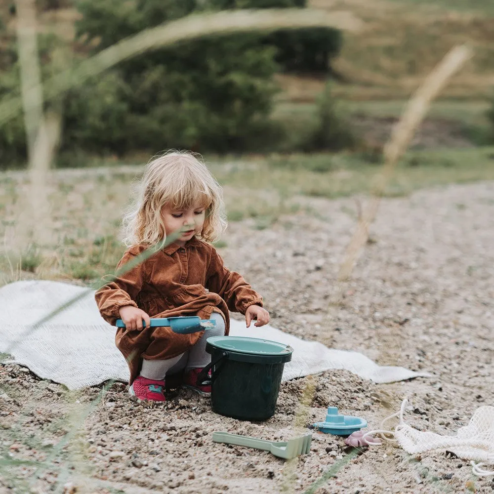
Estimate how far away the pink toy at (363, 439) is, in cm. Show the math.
Endpoints: (344, 441), (380, 438)
Actual size ≈ 12.5 cm
Size in pixels = sqrt((380 - 344)^2 + (441 - 438)^2) = 36 px
Focal length ≈ 660 px
Distance from the camera = focal length * actual size / size in pixels = 660 * 12.5 / 36 = 229.2 cm
